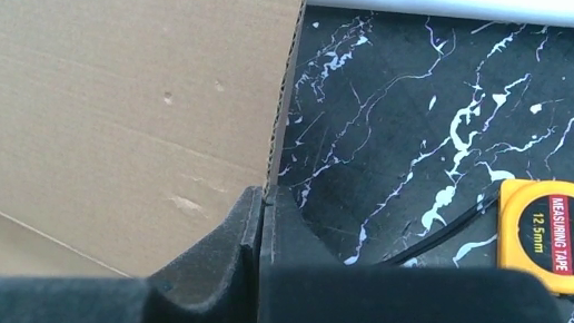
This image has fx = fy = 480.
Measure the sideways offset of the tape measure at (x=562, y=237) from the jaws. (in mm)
142mm to the right
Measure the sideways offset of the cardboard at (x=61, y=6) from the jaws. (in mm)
86mm to the left
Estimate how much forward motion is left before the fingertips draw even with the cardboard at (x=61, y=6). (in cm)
9cm
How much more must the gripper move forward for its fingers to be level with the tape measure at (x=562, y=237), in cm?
3cm
